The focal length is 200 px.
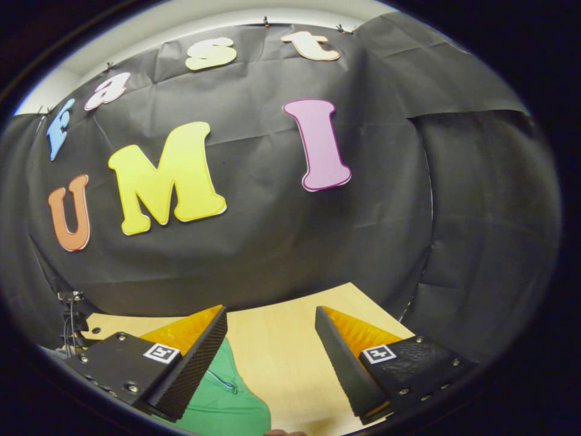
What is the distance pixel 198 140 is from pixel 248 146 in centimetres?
14.8

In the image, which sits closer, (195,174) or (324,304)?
(195,174)

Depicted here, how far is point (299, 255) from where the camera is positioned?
56.1 centimetres

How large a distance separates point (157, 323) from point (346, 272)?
0.683 meters

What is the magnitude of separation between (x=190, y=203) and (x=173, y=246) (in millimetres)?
148

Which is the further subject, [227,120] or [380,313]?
[227,120]

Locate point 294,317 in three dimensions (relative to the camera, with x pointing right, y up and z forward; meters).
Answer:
(0.018, -0.316, 0.484)

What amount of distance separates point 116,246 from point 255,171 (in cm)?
51.9

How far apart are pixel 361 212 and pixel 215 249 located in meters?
0.447

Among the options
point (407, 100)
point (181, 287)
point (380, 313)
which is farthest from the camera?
point (407, 100)

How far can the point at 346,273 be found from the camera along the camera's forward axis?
23.96 inches

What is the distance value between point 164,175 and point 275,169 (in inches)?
12.52

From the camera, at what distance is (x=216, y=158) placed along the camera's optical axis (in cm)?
48.6

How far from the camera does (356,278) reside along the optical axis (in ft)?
2.028

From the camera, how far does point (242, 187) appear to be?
0.504m

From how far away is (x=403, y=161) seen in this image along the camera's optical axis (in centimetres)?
58.6

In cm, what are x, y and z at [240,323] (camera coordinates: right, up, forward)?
(-13.8, -34.7, 47.5)

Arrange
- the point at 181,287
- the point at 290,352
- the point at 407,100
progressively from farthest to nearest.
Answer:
1. the point at 407,100
2. the point at 181,287
3. the point at 290,352

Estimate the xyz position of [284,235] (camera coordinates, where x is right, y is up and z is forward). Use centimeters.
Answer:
(-1.5, -5.6, 53.9)

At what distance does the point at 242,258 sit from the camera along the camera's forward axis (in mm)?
519

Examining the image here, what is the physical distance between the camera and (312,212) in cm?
54.7

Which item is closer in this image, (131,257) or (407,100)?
(131,257)

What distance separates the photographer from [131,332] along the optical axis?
37.0cm
